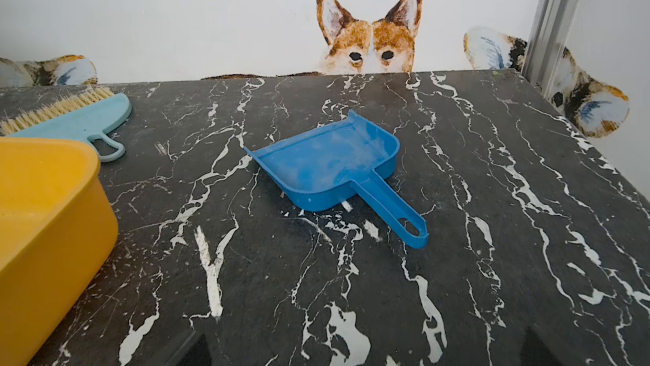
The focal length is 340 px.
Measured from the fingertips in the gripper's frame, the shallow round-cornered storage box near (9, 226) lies 0.274 m left, 0.073 m down and 0.142 m forward.
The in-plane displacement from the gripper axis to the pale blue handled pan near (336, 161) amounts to 0.031 m left and 0.062 m down.
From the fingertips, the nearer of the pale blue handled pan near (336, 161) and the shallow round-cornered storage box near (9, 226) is the pale blue handled pan.
